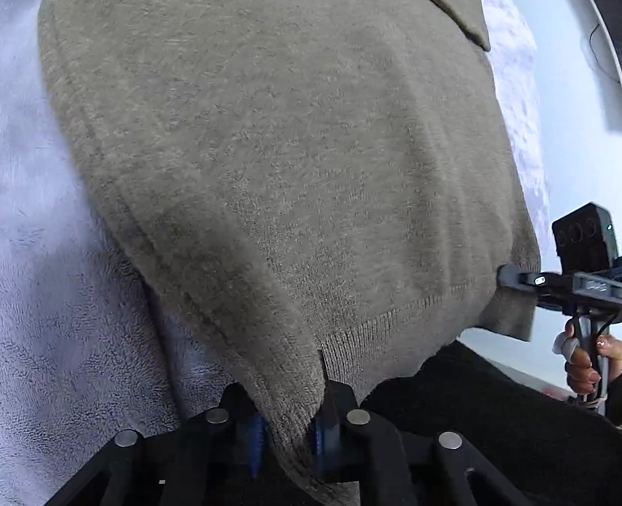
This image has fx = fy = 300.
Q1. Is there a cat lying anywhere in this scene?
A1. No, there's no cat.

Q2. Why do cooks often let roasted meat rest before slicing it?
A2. Resting helps the meat hold on to its juices when it is cut.

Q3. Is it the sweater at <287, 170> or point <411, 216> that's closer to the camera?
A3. The nearer one is the sweater at <287, 170>.

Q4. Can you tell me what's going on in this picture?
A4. A brownish-grey knitted garment is laid out on a fluffy pale lavender-blue cover, with black gripper jaws at its near edge and a hand holding another gripper device at the right.

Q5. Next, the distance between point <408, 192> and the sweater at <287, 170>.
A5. About 2.8 inches.

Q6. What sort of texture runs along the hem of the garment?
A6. The hem has a ribbed knit texture with fine parallel ridges.

